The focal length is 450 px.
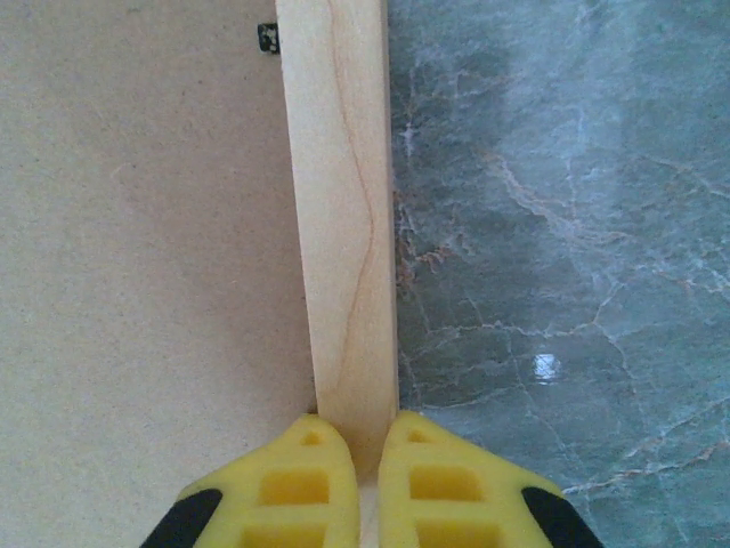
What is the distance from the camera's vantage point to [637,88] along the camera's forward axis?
0.075 meters

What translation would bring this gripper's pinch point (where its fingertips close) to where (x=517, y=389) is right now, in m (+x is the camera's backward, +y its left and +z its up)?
(-0.004, -0.032, 0.009)

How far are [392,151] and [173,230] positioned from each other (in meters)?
0.049

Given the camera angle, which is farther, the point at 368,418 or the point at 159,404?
the point at 159,404

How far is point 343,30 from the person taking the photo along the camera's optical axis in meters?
0.068

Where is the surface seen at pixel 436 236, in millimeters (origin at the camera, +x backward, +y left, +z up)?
(-87, -13, 7)

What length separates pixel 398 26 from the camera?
0.075 meters

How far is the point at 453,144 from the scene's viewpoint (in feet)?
0.266

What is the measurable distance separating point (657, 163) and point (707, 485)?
77mm

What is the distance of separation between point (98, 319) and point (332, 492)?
0.240ft

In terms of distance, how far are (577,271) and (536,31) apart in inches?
1.73

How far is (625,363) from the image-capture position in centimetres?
9.3

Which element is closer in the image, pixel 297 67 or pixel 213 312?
pixel 297 67

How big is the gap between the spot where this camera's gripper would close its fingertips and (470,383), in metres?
0.025

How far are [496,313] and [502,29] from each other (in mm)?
52

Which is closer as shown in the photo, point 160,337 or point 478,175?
point 478,175

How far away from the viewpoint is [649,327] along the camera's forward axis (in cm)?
8.9

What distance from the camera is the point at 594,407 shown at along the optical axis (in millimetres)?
97

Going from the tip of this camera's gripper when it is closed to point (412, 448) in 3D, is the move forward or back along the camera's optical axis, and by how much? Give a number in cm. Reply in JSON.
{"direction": "back", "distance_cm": 1.8}

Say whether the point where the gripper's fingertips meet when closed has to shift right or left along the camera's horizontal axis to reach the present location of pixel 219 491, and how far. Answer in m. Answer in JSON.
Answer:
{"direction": "left", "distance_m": 0.022}

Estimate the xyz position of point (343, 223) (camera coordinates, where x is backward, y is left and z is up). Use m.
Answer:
(-0.077, 0.004, 0.008)

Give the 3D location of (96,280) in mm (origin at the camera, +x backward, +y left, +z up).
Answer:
(-100, 62, -2)

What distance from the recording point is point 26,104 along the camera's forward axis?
3.47 inches

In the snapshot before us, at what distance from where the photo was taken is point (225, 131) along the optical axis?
0.281 ft
